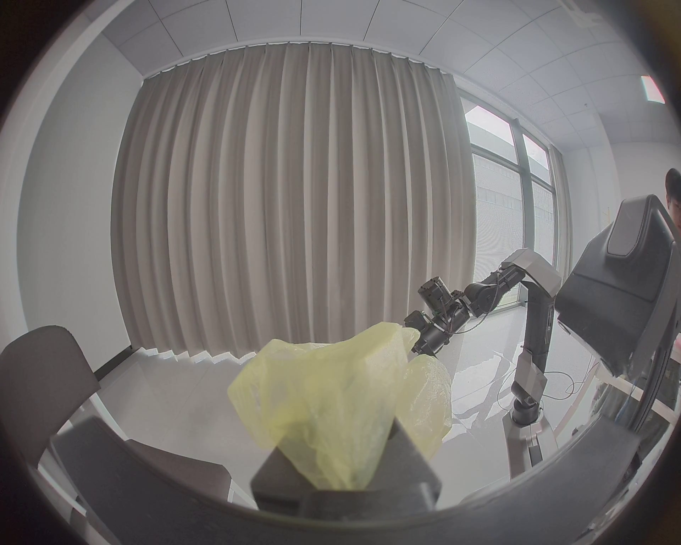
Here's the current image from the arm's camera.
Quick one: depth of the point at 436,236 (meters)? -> 1.38 m
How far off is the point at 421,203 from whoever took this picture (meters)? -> 1.28 m
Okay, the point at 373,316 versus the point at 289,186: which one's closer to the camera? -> The point at 289,186
